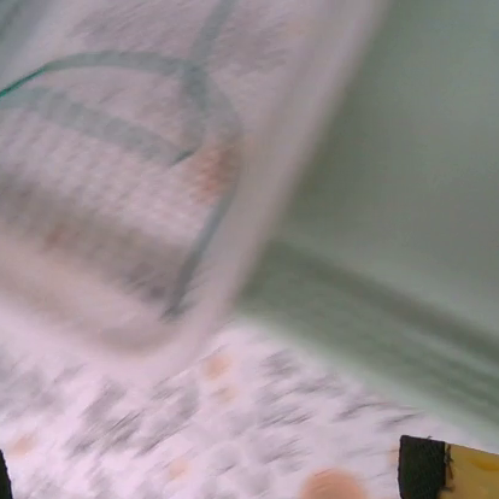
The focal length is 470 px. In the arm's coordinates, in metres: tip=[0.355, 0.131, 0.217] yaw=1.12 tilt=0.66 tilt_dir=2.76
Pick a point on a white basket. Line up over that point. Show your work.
White basket: pixel (119, 271)
Spot straight below the gripper: (221, 418)
Error right in the image ~ -0.064 m
Error up in the image ~ 0.093 m
Image right, in the arm's axes = (cos(yaw), sin(yaw)) = (cos(1.12), sin(1.12)) = (0.436, 0.900)
Image up, in the arm's axes = (-sin(yaw), cos(yaw)) = (-0.900, 0.436)
Move = error right * image right + error up * image up = -0.064 * (0.436, 0.900) + 0.093 * (-0.900, 0.436) = (-0.112, -0.017) m
New position = tip + move = (0.355, 0.131) + (-0.112, -0.017) = (0.243, 0.114) m
Length of the move = sqrt((-0.112)**2 + (-0.017)**2) = 0.113 m
Already lined up (within 0.02 m)? 0.113 >= 0.02, so no
